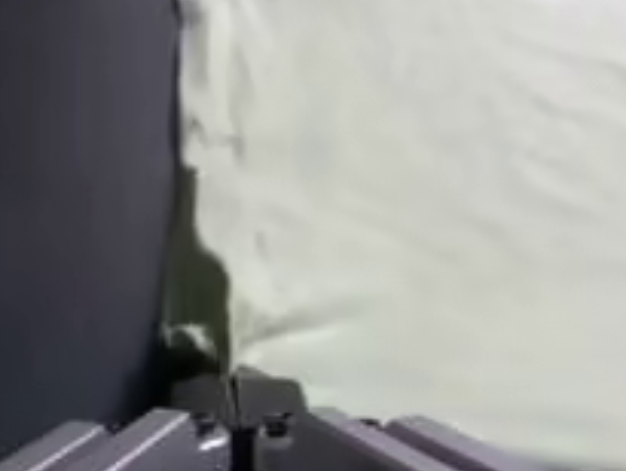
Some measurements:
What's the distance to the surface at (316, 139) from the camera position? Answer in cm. The camera is 35.0 centimeters from the surface at (316, 139).
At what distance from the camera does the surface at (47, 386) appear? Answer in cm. Roughly 24.6 centimeters from the viewpoint.
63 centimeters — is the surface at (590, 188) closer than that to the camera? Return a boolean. true
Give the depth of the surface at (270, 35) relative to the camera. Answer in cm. About 39.3 centimeters.
